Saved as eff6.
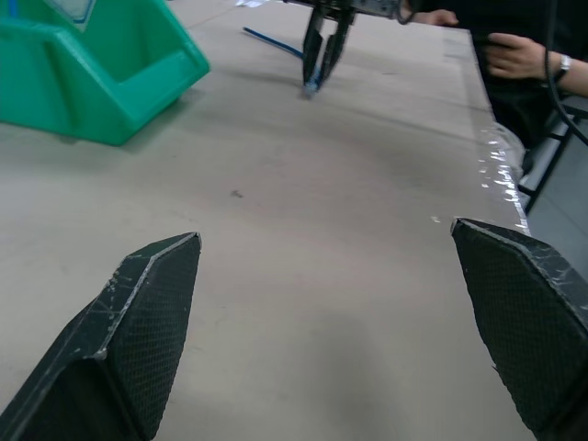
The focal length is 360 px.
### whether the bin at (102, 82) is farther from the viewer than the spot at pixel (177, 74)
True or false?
false

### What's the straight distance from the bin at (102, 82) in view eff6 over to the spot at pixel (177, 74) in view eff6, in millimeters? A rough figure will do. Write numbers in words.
seventy-six millimetres

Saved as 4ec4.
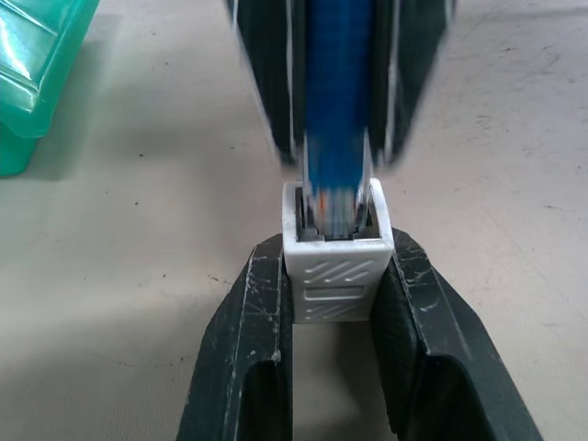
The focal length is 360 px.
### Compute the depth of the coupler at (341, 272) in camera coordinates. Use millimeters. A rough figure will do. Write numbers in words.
seventy-three millimetres

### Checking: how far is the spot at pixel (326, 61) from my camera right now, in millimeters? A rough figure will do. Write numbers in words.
fifty millimetres

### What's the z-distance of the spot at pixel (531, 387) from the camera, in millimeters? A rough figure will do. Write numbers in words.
seventy-six millimetres

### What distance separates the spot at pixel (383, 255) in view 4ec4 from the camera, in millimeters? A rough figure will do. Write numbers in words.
sixty-nine millimetres

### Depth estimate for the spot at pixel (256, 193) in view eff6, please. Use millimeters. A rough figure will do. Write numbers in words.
two hundred sixteen millimetres

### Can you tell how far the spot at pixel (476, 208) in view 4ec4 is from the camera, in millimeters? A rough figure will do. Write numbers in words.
one hundred five millimetres

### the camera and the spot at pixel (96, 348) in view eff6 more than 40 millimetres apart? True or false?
true

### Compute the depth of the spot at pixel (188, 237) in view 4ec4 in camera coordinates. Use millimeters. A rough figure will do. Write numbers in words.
one hundred three millimetres

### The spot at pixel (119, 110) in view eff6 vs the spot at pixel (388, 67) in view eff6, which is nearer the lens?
the spot at pixel (119, 110) in view eff6

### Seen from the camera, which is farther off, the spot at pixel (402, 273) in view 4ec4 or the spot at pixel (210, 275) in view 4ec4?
the spot at pixel (210, 275) in view 4ec4

